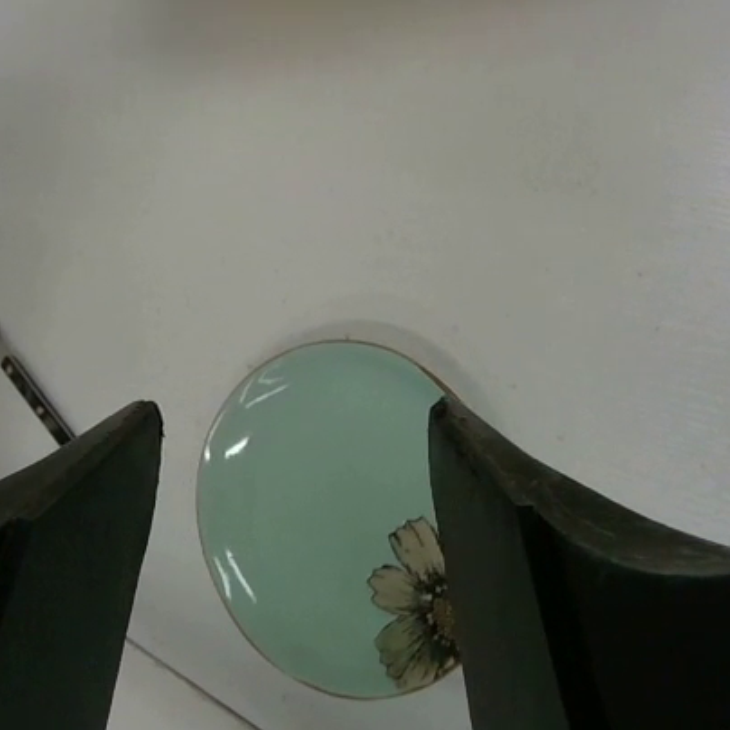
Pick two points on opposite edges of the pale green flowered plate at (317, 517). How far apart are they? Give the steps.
Real size ≈ 20.1 cm
Edges: (314, 344), (333, 692)
Size in the image = √((333 − 314)² + (692 − 344)²) = 349 px
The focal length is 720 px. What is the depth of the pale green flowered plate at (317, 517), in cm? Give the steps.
Distance from the camera = focal length × real size / size in the image = 720 × 20.1 / 349 = 41.5 cm
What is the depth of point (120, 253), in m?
0.522
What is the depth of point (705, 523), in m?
0.328
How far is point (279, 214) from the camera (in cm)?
45.3
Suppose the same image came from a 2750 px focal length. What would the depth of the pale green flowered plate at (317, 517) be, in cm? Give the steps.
Distance from the camera = focal length × real size / size in the image = 2750 × 20.1 / 349 = 158.4 cm
